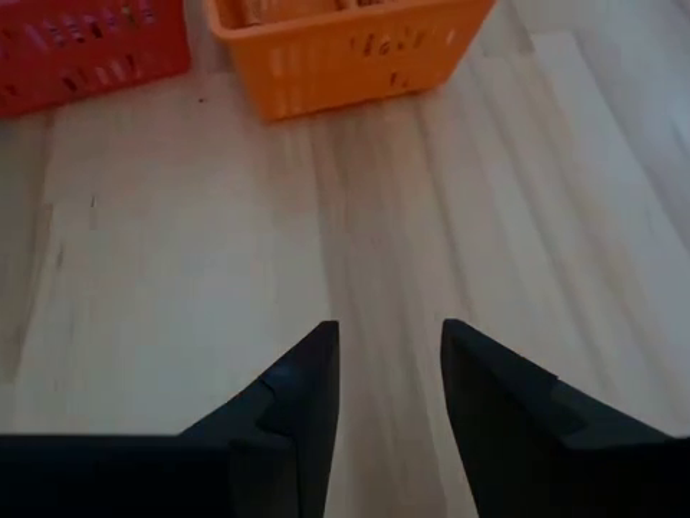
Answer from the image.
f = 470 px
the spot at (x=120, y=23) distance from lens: 7.1 inches.
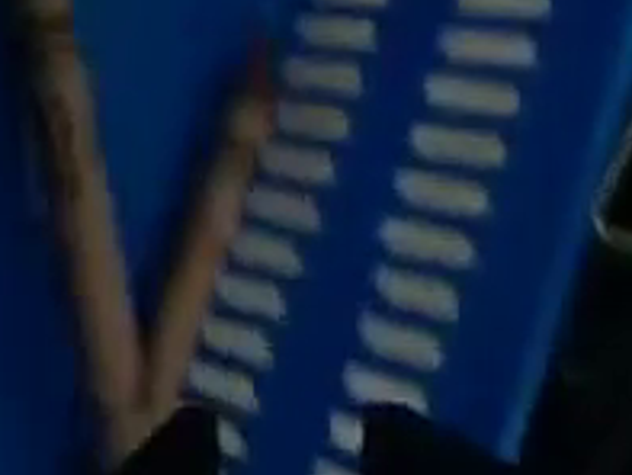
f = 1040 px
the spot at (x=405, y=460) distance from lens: 3.7 inches.
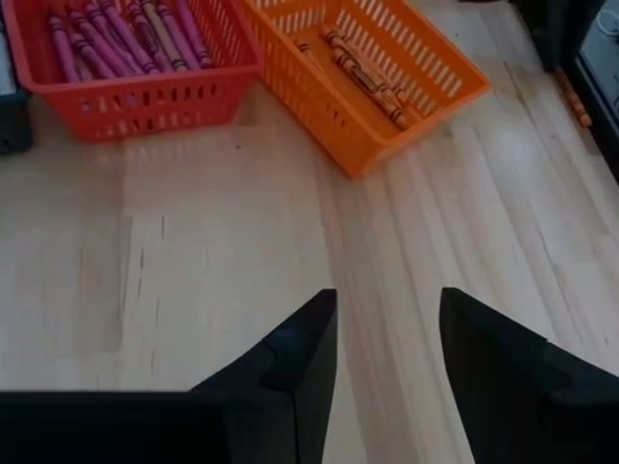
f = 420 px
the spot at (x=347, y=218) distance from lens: 10.4 inches.
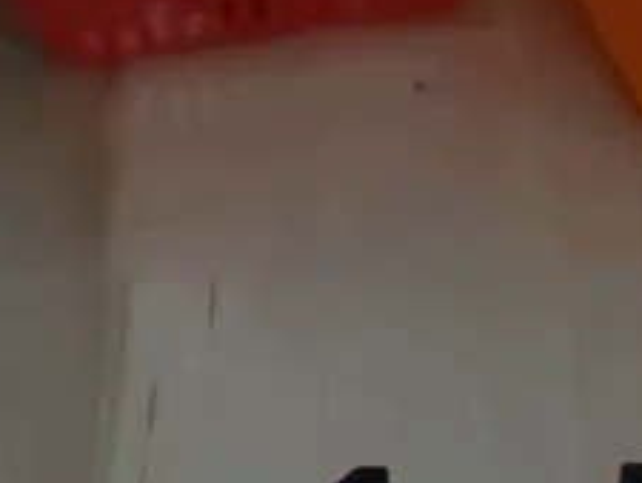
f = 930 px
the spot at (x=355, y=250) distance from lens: 7.5 inches.
